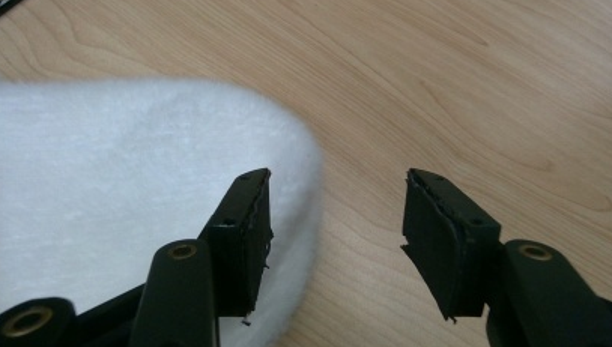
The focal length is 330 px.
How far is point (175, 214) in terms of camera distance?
160mm

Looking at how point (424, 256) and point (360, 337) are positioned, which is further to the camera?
point (360, 337)

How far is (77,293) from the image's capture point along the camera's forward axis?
150 mm

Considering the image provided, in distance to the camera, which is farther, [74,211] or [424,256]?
[74,211]

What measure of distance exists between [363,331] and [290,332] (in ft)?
0.12

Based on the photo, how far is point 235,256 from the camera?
72mm

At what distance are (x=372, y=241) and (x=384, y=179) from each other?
0.04m

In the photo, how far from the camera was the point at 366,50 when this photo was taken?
0.21m

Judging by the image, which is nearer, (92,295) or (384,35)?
(92,295)

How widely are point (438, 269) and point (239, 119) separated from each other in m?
0.12

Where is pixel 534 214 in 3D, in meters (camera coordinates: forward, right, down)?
(0.189, 0.135, 0.024)

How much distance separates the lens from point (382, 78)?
20.8 centimetres

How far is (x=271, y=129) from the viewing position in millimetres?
172

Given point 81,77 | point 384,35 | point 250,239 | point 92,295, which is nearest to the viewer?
point 250,239

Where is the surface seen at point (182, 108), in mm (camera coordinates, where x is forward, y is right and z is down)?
(169, -64, -33)

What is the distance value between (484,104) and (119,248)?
22.7cm

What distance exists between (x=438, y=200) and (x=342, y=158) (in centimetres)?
10.8

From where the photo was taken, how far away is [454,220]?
7.5 cm

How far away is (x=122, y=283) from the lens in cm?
15.1

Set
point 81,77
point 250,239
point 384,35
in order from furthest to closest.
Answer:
point 384,35, point 81,77, point 250,239

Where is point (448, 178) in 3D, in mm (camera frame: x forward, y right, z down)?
(191, 84, 3)

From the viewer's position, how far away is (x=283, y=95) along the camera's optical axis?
0.653 feet
